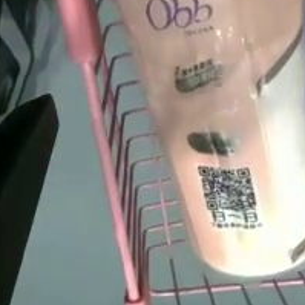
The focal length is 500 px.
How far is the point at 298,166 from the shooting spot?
0.222m

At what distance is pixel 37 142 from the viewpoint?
12.0 centimetres

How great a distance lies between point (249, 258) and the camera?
0.234m

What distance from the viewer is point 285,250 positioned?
23.2 cm

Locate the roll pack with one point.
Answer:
(210, 37)

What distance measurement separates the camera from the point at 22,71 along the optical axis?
2.805ft
